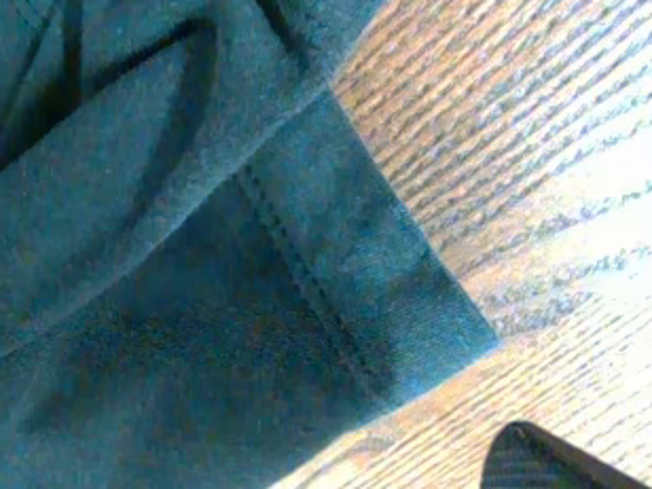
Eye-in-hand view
pixel column 39, row 371 depth from viewpoint: 14.7 centimeters
closer to viewer pixel column 117, row 301 vs pixel column 350, row 47: pixel column 350, row 47
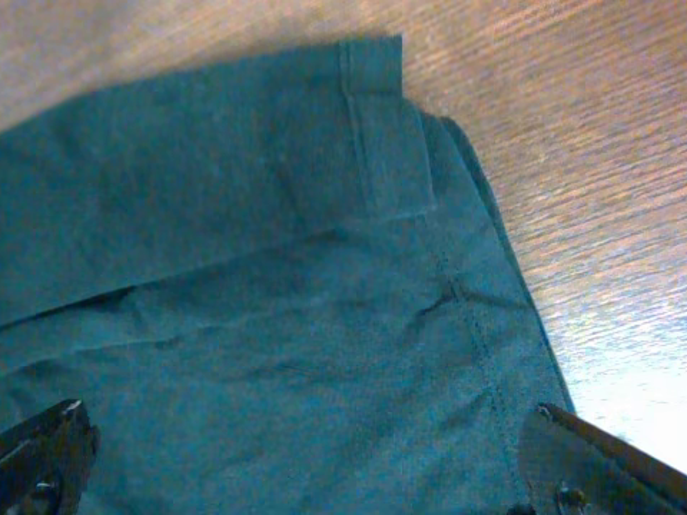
pixel column 365, row 118 depth from viewpoint: 17.6 centimeters
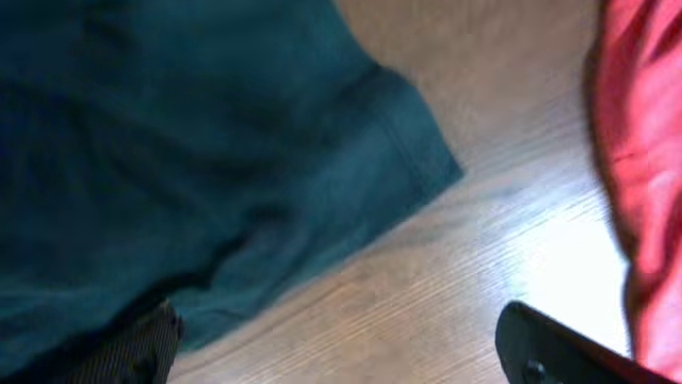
pixel column 398, row 179 depth from viewpoint: 19.0 centimeters
